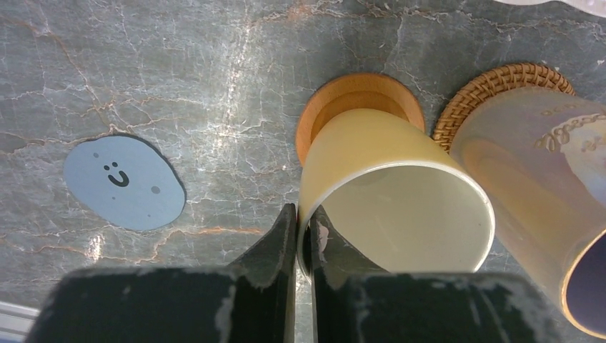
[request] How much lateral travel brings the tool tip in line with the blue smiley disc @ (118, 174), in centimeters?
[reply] I'd say 14.1 centimeters left.
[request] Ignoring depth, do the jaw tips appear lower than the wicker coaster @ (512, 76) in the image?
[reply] Yes.
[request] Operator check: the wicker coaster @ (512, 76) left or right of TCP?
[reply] My answer: right.
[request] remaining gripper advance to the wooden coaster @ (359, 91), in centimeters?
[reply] 8.6 centimeters.
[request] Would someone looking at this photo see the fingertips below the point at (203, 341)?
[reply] No.
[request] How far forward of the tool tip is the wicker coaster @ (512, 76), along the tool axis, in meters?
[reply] 0.089 meters ahead.
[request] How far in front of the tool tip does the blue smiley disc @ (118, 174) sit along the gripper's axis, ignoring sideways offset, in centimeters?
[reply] Something like 6.7 centimeters.
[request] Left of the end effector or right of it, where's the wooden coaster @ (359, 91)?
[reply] The answer is right.
